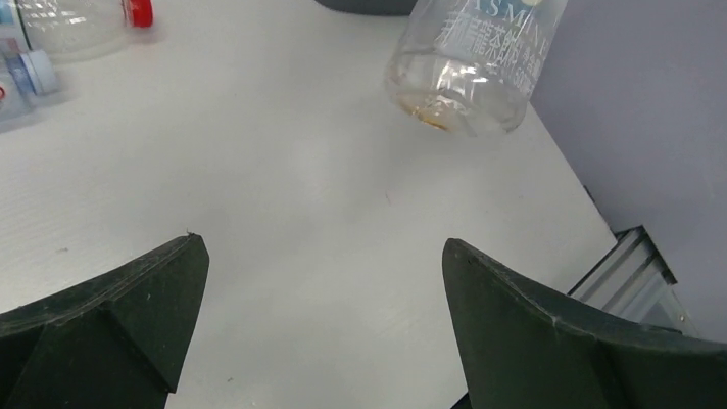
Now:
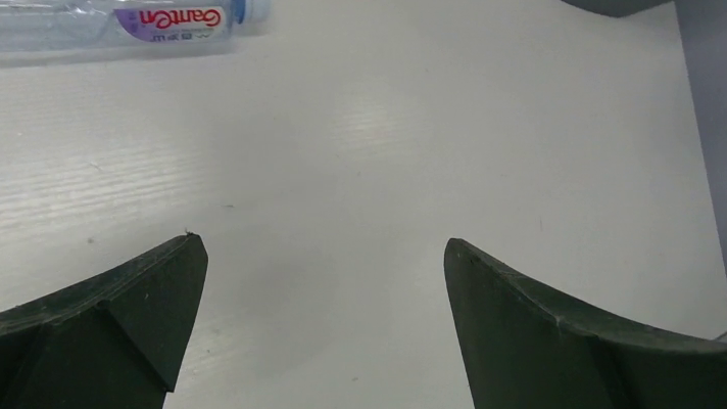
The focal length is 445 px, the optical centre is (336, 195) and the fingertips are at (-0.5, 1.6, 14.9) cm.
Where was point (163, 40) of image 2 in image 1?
out of view
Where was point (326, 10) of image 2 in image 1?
[126, 70]
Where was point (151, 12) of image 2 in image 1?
out of view
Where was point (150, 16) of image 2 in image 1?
out of view
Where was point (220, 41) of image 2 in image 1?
[25, 114]
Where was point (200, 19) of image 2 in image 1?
out of view
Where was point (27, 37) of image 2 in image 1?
out of view
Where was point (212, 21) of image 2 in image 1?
out of view
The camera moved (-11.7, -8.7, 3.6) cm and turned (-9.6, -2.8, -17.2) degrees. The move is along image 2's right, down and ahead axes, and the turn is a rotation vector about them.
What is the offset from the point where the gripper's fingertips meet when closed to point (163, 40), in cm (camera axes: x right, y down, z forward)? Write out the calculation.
In image 1: out of view, so can't triangulate
Estimated depth ~ 27.8 cm
Right of the camera = (x - centre x) * depth / focal length = (163 - 336) * 27.8 / 445 = -10.8 cm
Down from the camera = (y - centre y) * depth / focal length = (40 - 195) * 27.8 / 445 = -9.7 cm
From the fingertips = (right, down, depth) - fingertips = (-10.8, -9.7, 27.8) - (-0.5, 1.6, 14.9) = (-10.3, -11.3, 12.9) cm
Between the fingers? no
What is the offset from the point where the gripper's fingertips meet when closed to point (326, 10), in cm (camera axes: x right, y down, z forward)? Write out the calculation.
In image 1: (126, 70)
Lens distortion: small
With the camera's turn undone = (126, 70) rotated by (9.6, 2.8, 17.2) degrees = (197, -69)
Disparity in x = 197 - 326 = -129 px
Pixels from centre = 197 - 336 = -139 px
Depth = (focal length * move right - pixels from centre * move ahead) / disparity = (445 * (-11.7) - (-139) * 3.6) / (-129) = (-5206.5 - (-500.4)) / (-129) = -4706.1 / (-129) = 36.5 cm
Right of the camera = (x - centre x) * depth / focal length = (326 - 336) * 36.5 / 445 = -0.8 cm
Down from the camera = (y - centre y) * depth / focal length = (10 - 195) * 36.5 / 445 = -15.2 cm
From the fingertips = (right, down, depth) - fingertips = (-0.8, -15.2, 36.5) - (-0.5, 1.6, 14.9) = (-0.3, -16.8, 21.6) cm
Between the fingers? no
